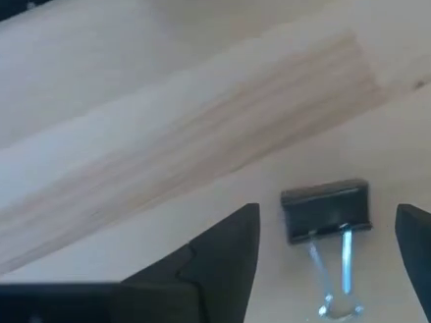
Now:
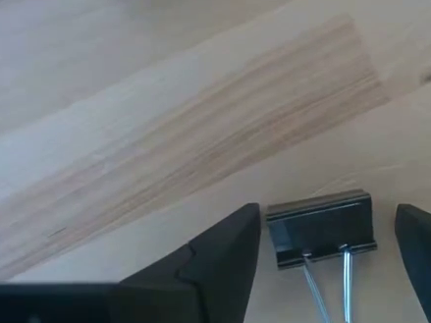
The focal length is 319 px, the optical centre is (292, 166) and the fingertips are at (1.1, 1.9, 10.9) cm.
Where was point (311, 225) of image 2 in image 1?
[317, 208]
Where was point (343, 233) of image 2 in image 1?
[343, 214]
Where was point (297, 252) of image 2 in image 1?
[305, 231]
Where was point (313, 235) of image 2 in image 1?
[318, 216]
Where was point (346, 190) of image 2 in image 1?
[347, 179]
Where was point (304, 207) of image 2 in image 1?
[312, 193]
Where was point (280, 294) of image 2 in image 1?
[290, 266]
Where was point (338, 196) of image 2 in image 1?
[340, 184]
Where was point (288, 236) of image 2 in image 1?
[297, 217]
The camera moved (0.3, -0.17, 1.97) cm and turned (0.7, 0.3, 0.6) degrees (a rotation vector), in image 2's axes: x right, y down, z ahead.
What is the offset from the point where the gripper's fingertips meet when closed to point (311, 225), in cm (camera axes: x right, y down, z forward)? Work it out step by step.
Same point in image 1: (317, 208)
Lens distortion: small, but the point shifts too little to triangulate reliably
Estimated depth ≈ 10.0 cm
Right of the camera = (x - centre x) · depth / focal length = (311 - 292) · 10.0 / 319 = 0.6 cm
Down from the camera = (y - centre y) · depth / focal length = (225 - 166) · 10.0 / 319 = 1.8 cm
From the fingertips = (right, down, depth) - fingertips = (0.6, 1.8, 10.0) - (1.1, 1.9, 10.9) = (-0.5, -0.1, -0.9) cm
Would closing now pinch that exact spot? yes
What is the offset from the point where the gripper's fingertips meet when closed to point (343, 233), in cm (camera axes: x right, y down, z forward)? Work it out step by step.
Same point in image 1: (343, 214)
Lens distortion: small
Without the rotation = (343, 214) rotated by (-0.7, -0.3, -0.6) degrees = (342, 217)
Disparity in y = 217 - 233 = -16 px
Pixels from centre = 217 - 166 = 51 px
Depth = (focal length · move down - pixels from centre · move ahead) / disparity = (319 · (-0.17) - 51 · 1.97) / (-16) = (-54.23 - 100.47) / (-16) = -154.7 / (-16) = 9.7 cm
Right of the camera = (x - centre x) · depth / focal length = (343 - 292) · 9.7 / 319 = 1.6 cm
Down from the camera = (y - centre y) · depth / focal length = (233 - 166) · 9.7 / 319 = 2.0 cm
From the fingertips = (right, down, depth) - fingertips = (1.6, 2.0, 9.7) - (1.1, 1.9, 10.9) = (0.5, 0.1, -1.2) cm
Would closing now pinch that exact spot? yes
